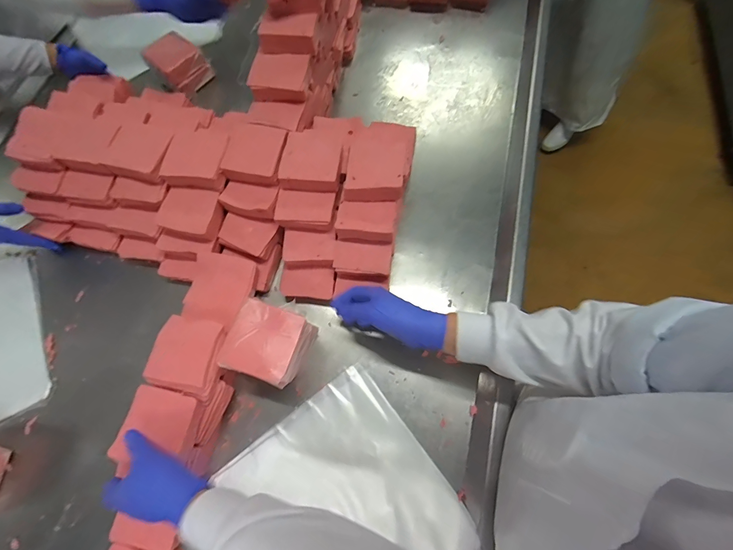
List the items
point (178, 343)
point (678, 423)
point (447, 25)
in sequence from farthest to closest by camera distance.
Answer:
point (447, 25) > point (178, 343) > point (678, 423)

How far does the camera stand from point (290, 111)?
57.8 centimetres

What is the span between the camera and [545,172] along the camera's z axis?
1.71 meters

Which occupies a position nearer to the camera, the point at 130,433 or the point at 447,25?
the point at 130,433

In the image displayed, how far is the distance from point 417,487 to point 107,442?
483 millimetres

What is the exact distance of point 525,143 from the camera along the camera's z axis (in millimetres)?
675

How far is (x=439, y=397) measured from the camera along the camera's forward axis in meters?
0.54

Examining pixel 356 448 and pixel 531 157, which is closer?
pixel 356 448

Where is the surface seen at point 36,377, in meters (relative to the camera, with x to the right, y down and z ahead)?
(-0.556, 0.172, 0.581)

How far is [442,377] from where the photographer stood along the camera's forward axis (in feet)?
1.80

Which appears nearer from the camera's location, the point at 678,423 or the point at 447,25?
the point at 678,423

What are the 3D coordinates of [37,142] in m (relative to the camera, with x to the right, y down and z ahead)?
(-0.554, -0.222, 0.580)

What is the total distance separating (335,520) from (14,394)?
0.60 m

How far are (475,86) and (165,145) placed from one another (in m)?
0.62

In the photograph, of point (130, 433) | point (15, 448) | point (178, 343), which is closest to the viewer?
point (130, 433)

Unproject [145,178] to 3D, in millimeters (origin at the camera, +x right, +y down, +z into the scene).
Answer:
(-364, -159, 566)

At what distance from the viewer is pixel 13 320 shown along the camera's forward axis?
2.034 feet

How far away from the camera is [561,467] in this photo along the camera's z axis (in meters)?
0.30

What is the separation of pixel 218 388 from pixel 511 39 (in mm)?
910

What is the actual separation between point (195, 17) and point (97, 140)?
0.33 m

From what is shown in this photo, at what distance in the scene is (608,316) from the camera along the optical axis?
1.225 feet

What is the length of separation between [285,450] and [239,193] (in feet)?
1.34

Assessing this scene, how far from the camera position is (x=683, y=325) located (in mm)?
289
